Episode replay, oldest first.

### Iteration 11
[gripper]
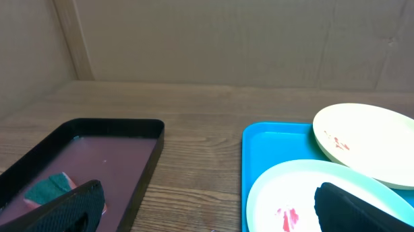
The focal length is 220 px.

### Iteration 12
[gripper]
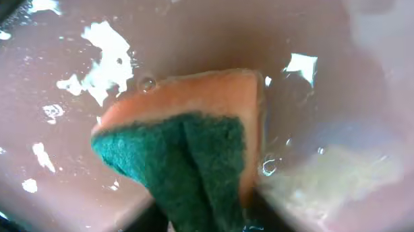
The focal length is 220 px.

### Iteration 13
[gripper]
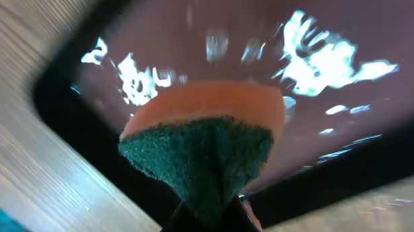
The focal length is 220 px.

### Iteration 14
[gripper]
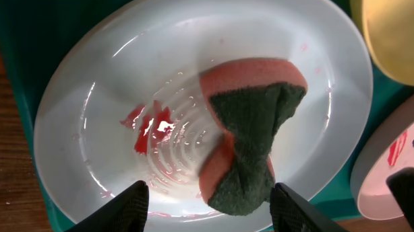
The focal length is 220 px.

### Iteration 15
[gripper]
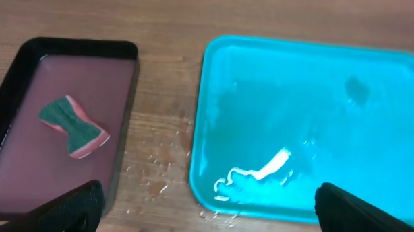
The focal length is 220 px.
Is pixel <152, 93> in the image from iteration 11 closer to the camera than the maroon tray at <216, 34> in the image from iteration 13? No.
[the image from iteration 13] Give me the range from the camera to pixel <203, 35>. Approximately 14.6 cm.
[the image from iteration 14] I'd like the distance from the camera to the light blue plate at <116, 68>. Approximately 10.5 cm.
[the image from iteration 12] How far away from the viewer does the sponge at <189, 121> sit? Approximately 6.7 cm.
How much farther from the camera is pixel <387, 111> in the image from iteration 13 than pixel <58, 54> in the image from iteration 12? 7.1 cm.
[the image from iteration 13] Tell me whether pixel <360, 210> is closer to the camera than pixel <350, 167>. No.
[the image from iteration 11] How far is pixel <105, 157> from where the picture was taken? Approximately 36.1 cm.
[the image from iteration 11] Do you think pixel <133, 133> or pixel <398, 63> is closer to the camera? Pixel <133, 133>.
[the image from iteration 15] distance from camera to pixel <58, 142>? Approximately 31.9 cm.
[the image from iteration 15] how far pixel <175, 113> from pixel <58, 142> Approximately 17.4 cm.
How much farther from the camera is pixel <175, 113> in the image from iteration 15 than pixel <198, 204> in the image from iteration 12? 28.2 cm.
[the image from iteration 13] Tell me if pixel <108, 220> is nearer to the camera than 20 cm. No.
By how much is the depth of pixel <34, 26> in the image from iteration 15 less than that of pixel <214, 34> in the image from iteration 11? 14.4 cm.
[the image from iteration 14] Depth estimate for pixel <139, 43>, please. Approximately 10.1 cm.
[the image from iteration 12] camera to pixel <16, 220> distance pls Approximately 11.5 cm.
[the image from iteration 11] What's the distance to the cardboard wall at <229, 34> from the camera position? Approximately 55.6 cm.
